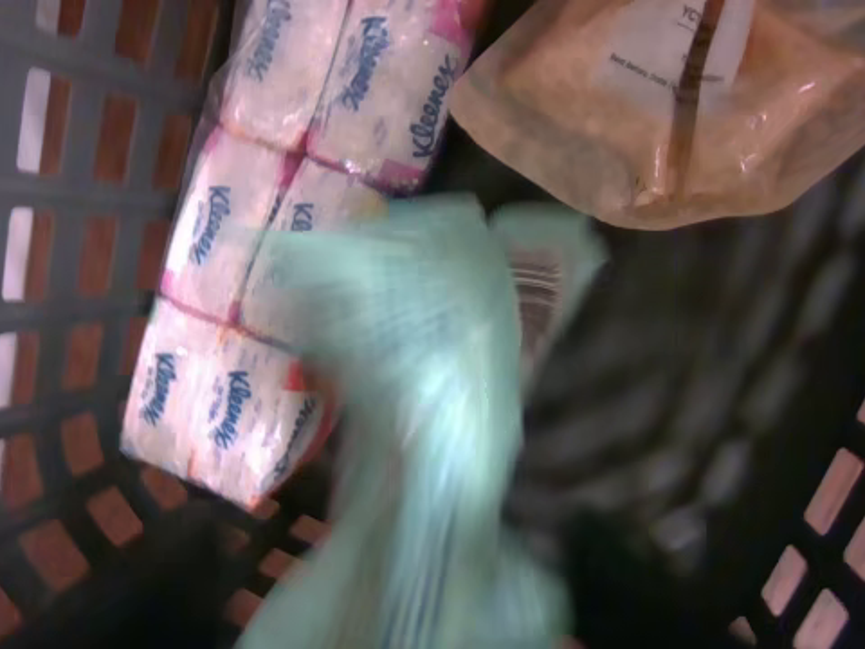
**Question:** Estimate how far the brown pouch at (707, 109) sits to the left or right of the gripper tips. Write numbers in words.
**Answer:** eight centimetres right

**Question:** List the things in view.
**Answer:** Kleenex packs, brownish pouch, blurry pale green object, dark basket

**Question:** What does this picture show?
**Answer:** A dark plastic basket holds wrapped Kleenex packs and a clear pouch with brownish contents, with a blurry pale green object in front of them.

